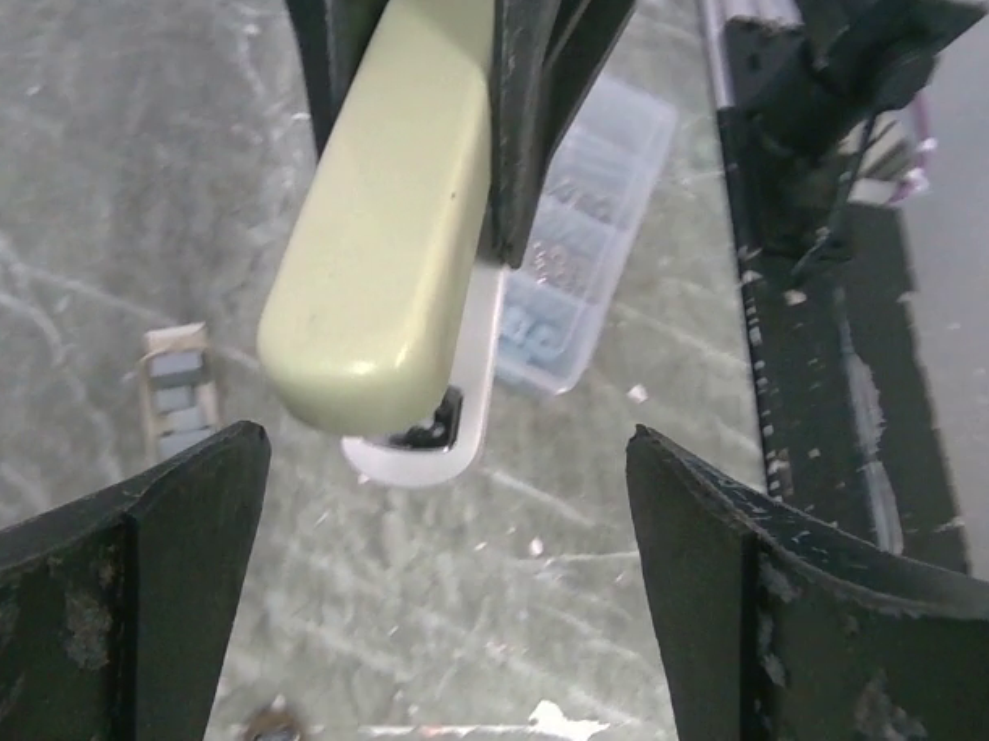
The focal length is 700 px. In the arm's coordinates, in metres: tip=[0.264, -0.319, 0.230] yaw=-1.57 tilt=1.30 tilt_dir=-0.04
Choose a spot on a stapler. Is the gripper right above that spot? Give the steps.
Stapler: at (452, 52)
Going straight down, the gripper lands at: (444, 439)
Offset right in the picture ≈ -0.005 m
Offset up in the picture ≈ 0.064 m
Picture right, in the arm's axes = (cos(yaw), sin(yaw)) = (cos(-1.57), sin(-1.57)) = (0.001, -1.000)
Picture up, in the arm's axes = (-sin(yaw), cos(yaw)) = (1.000, 0.001)
Move = offset right × picture right + offset up × picture up = -0.005 × (0.001, -1.000) + 0.064 × (1.000, 0.001) = (0.064, 0.005) m
Target = tip + move = (0.264, -0.319) + (0.064, 0.005) = (0.328, -0.314) m
Length of the move = √(0.064² + 0.005²) = 0.064 m
Lined up (within 0.02 m)? 0.064 ≥ 0.02, so no
